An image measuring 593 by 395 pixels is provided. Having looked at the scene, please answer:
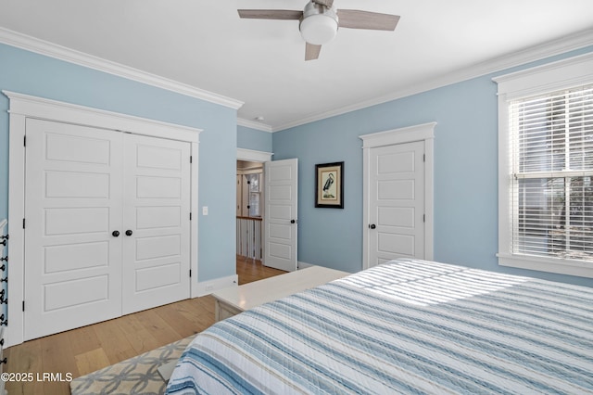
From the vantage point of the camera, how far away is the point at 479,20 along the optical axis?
2.19 metres

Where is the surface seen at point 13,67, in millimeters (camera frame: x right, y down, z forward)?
(-2472, -1137, 2412)

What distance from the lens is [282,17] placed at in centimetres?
179

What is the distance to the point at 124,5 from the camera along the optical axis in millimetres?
2018

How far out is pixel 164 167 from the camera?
329 centimetres

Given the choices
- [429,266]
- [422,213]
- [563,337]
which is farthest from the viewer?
[422,213]

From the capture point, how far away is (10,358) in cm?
216

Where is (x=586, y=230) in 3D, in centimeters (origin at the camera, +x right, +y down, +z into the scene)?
(252, 29, 240)

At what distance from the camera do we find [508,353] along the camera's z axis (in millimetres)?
925

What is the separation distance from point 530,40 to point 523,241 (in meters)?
1.85

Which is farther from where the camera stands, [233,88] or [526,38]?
[233,88]

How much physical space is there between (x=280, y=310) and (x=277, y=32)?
2.21 metres

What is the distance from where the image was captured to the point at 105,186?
2.86 m

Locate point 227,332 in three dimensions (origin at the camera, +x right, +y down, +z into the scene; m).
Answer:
(-0.27, 0.53, 1.08)

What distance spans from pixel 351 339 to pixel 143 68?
332cm

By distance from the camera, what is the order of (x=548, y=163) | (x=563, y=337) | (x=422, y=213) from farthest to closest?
(x=422, y=213), (x=548, y=163), (x=563, y=337)

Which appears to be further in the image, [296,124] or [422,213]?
[296,124]

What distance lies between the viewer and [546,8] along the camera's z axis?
80.3 inches

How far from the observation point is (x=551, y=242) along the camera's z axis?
2.56 metres

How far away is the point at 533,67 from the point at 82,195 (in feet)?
14.9

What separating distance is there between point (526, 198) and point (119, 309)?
14.1 ft

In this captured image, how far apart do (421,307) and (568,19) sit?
2.61 meters
